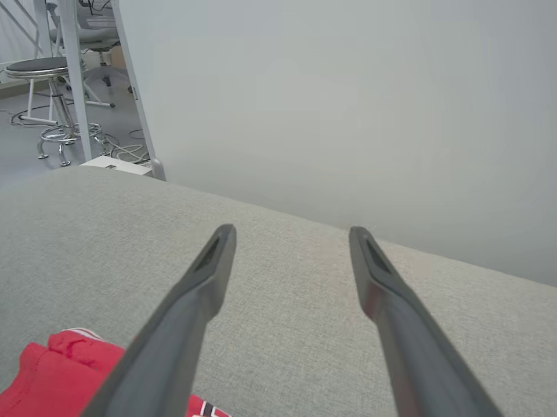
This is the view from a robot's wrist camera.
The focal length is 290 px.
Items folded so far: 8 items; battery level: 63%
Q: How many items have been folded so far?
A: So far, 8 items have been folded.
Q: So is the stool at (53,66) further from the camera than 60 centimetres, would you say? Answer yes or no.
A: yes
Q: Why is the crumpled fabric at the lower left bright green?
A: The fabric at the lower left is actually red, not green.
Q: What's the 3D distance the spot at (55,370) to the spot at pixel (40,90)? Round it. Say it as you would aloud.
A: two hundred eighty-six centimetres
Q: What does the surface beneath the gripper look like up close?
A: Finely speckled grey
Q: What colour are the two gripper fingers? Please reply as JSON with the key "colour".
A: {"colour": "grey"}
